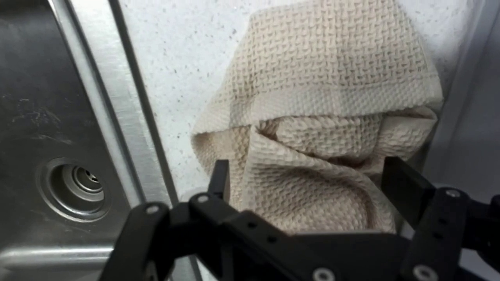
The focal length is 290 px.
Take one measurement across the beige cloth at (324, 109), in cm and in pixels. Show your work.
Actual size: about 13.7 cm
Opposite edges: (226, 73), (420, 145)
Size in the image = sqrt((420 - 226)^2 + (145 - 73)^2) = 207 px
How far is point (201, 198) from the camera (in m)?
0.11
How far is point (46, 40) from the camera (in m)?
0.33
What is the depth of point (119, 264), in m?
0.08
